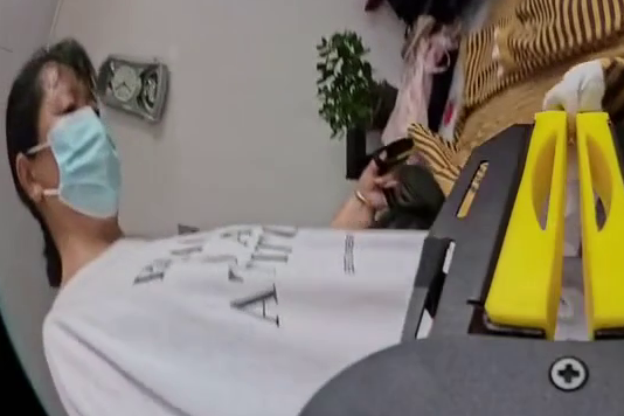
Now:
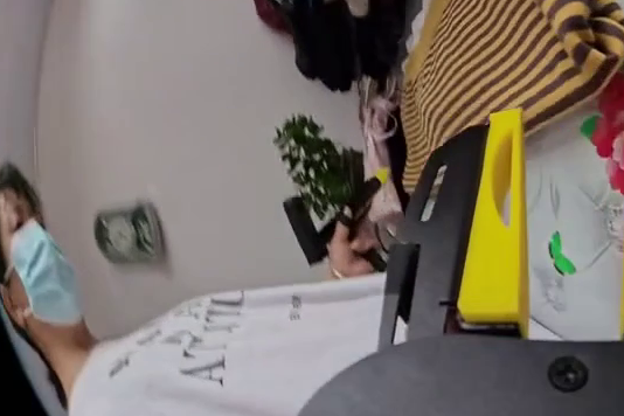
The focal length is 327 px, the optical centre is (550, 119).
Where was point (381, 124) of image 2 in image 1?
[435, 58]
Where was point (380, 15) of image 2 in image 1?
out of view
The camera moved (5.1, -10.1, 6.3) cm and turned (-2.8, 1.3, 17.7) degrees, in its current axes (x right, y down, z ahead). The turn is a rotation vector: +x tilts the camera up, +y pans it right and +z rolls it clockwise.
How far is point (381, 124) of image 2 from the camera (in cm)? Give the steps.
Match in image 1: (435, 58)
Lens distortion: too large to triangulate
Depth by eye ≈ 69.3 cm
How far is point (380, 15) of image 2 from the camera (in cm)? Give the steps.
Match in image 1: out of view, so can't triangulate
Depth by eye ≈ 62.7 cm
